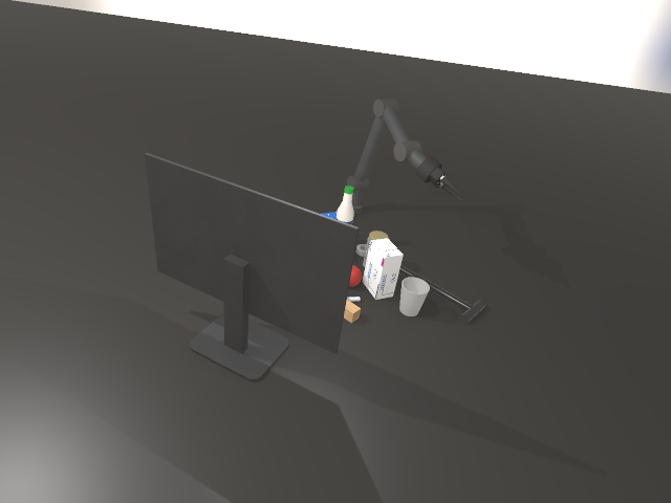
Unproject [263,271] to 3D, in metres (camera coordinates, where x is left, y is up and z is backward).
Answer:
(0.161, -0.046, -1.011)

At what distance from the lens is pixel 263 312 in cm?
107.4

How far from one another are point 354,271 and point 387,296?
0.127 meters

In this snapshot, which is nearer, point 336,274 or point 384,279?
point 336,274

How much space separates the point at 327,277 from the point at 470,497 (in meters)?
0.527

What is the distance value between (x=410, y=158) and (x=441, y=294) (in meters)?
0.442

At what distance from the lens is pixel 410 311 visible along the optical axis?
1349 millimetres

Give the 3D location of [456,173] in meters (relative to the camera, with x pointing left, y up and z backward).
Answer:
(-0.633, 0.409, -2.383)

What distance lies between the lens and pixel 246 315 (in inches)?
43.06

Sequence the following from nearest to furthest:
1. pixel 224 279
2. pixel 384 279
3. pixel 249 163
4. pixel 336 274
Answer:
pixel 336 274 < pixel 224 279 < pixel 384 279 < pixel 249 163

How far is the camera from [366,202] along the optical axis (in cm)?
196.7

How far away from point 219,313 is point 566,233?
1506 millimetres

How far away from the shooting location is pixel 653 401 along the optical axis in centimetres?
119.7

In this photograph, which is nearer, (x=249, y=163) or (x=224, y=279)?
(x=224, y=279)

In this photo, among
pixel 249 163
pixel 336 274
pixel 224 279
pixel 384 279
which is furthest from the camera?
pixel 249 163

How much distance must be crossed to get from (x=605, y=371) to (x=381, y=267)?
682 millimetres

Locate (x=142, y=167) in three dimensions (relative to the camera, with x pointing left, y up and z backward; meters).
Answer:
(0.859, 0.374, -1.993)

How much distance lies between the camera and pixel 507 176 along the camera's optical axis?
243.4 cm

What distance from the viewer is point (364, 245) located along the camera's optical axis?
1633mm

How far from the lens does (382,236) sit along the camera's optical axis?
149.0 cm

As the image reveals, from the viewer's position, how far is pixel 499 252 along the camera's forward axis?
5.746 ft

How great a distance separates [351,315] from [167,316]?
51.1 cm

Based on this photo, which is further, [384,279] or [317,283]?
[384,279]
